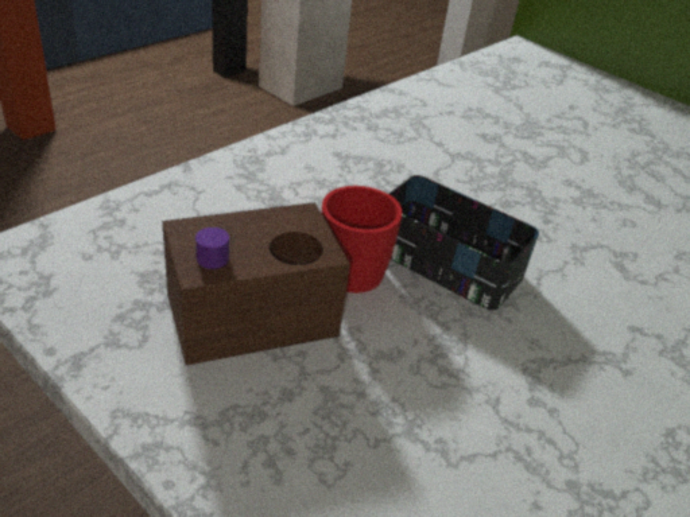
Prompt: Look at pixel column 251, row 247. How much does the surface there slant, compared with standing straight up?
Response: roughly 90°

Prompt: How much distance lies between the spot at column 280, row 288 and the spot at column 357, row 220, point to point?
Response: roughly 14 centimetres

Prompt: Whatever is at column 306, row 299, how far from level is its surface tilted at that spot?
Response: roughly 90°

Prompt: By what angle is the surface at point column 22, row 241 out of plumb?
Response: roughly 90°

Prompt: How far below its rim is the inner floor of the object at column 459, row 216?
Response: roughly 5 centimetres

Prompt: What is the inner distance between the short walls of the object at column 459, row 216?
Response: roughly 13 centimetres

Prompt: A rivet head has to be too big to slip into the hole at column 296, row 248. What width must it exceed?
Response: roughly 4 centimetres

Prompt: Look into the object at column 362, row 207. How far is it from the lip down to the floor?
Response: roughly 7 centimetres

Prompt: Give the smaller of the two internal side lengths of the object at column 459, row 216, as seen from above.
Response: roughly 7 centimetres

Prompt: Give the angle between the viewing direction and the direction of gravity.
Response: roughly 51°

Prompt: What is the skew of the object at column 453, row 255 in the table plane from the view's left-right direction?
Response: roughly 36°

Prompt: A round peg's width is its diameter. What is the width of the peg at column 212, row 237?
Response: roughly 2 centimetres

